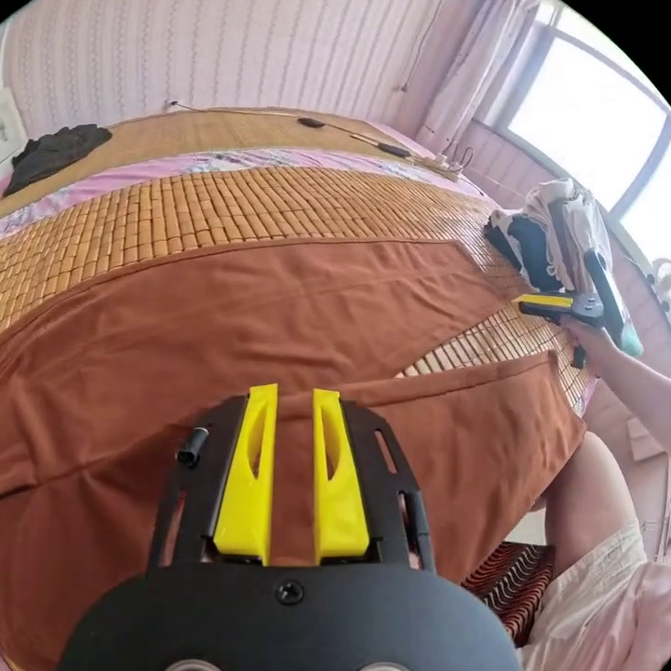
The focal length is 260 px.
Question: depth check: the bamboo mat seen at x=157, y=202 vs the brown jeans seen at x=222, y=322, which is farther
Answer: the bamboo mat

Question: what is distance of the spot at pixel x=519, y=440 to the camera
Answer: 38.0cm

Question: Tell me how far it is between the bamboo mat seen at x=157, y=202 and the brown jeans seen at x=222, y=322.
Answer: 40.4cm

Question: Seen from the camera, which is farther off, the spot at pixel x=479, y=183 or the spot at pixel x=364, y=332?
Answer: the spot at pixel x=479, y=183

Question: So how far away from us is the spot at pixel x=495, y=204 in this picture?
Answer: 132.9cm

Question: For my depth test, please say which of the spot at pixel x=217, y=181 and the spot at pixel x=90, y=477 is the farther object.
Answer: the spot at pixel x=217, y=181

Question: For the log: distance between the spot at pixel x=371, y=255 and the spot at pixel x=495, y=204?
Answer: 133.9cm

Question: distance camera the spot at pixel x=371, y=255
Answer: 53.9cm

